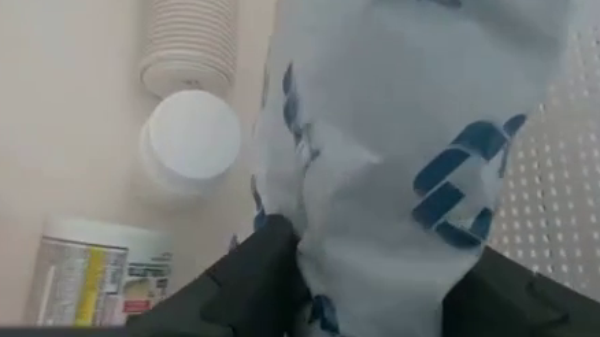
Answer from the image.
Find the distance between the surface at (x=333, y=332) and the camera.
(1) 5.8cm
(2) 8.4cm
2

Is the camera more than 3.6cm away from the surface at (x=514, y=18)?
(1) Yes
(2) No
1

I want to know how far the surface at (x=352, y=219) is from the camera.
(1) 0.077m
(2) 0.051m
1

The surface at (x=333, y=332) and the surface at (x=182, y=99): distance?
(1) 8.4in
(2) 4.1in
2

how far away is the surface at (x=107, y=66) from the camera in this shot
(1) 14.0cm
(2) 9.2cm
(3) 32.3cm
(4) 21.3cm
4

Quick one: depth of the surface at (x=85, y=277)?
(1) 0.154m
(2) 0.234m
1

